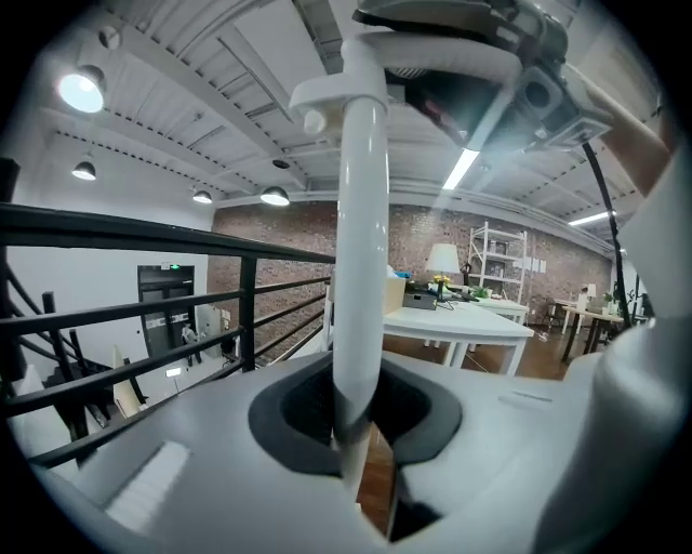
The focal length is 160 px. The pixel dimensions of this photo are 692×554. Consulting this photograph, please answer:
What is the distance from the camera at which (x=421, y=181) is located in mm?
3244

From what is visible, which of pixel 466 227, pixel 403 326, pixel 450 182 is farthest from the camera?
pixel 466 227

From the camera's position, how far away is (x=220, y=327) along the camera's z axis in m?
4.537

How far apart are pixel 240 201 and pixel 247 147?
7.660ft

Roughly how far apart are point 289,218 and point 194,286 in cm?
422.7

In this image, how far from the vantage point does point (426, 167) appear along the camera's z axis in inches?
107.94

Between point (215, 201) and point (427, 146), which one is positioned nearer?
point (427, 146)

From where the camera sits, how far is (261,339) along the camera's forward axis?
430.9cm

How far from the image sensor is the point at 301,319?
13.073 feet

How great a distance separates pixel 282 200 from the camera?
2700 mm

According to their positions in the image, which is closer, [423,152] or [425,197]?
[423,152]

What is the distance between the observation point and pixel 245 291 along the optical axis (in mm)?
667

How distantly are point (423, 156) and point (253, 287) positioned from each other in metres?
3.336

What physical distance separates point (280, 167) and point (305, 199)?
152.3 cm

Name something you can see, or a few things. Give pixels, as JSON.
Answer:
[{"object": "white dustpan pole", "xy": [358, 271]}]

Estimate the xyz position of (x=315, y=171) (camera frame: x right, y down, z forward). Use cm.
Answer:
(-74.2, -242.7, 351.8)

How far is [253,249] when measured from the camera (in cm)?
66.7

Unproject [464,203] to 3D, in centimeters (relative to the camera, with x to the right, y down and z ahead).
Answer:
(263.7, -154.0, 303.3)
